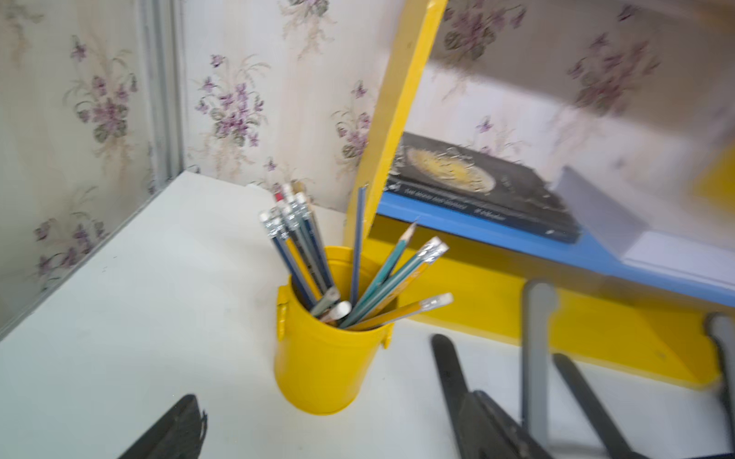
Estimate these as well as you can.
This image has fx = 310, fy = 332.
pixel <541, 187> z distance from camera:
0.413 m
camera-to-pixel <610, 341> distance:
0.473 m
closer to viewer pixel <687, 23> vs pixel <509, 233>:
Pixel <509, 233>
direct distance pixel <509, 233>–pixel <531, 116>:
0.271 m
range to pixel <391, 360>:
0.350 m
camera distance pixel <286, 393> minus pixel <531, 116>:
-0.244 m
